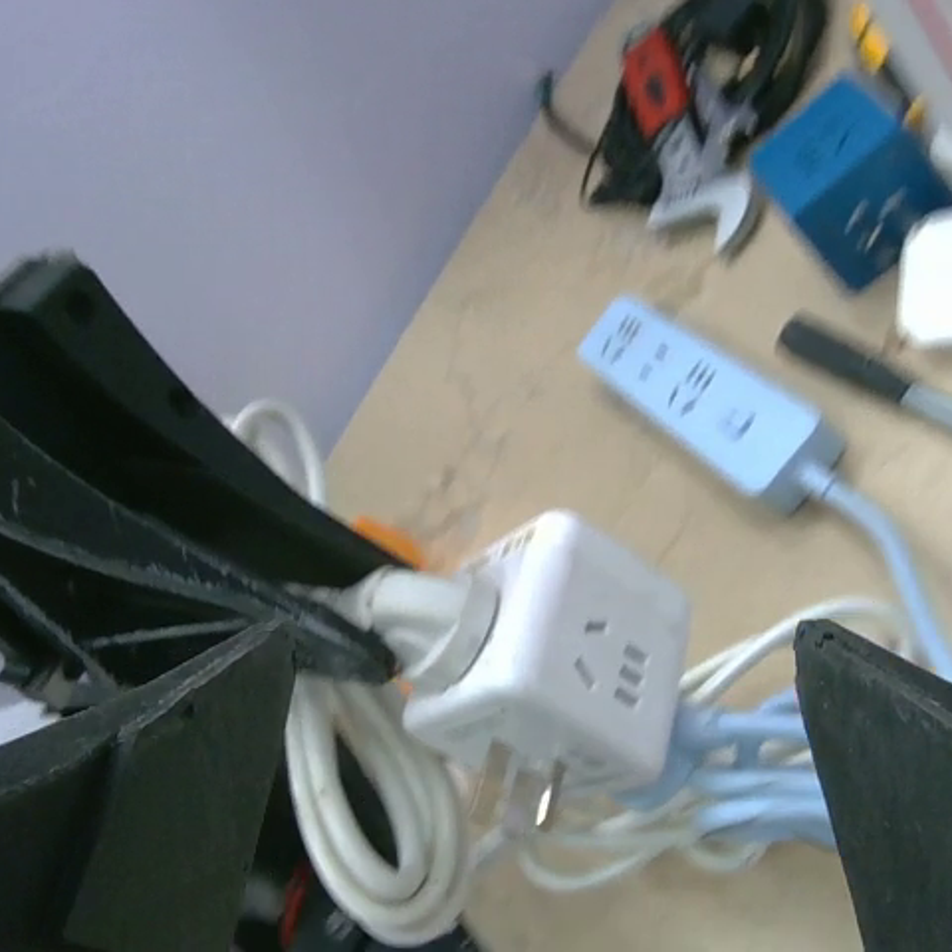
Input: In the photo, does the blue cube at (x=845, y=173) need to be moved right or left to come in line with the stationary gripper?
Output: left
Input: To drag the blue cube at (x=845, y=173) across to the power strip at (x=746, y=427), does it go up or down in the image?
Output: down
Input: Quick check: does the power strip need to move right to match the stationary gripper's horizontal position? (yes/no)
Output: no
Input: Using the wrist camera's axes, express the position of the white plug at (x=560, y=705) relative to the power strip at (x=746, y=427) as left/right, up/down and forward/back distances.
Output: 0.081 m to the left, 0.078 m down, 0.162 m back
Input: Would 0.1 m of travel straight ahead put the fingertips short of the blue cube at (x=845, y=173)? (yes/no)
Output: yes
